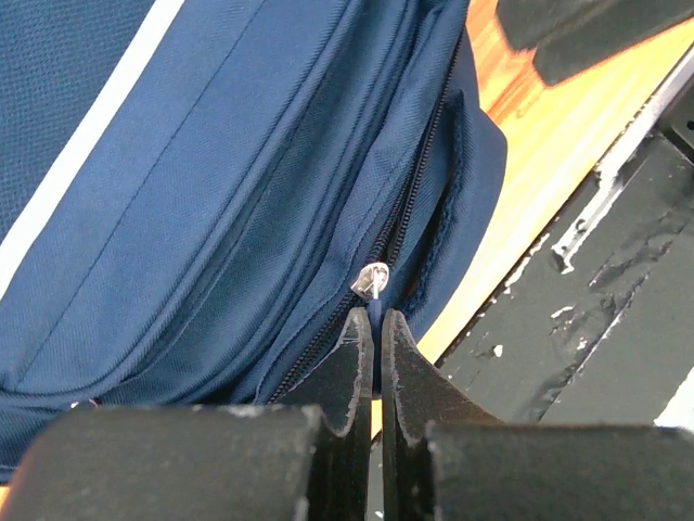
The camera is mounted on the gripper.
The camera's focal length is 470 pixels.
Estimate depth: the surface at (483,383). 24.7 cm.
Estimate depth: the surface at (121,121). 17.4 cm.
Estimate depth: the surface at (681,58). 27.7 cm.
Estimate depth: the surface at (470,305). 25.3 cm.
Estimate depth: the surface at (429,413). 7.3 cm.
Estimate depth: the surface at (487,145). 19.6 cm.
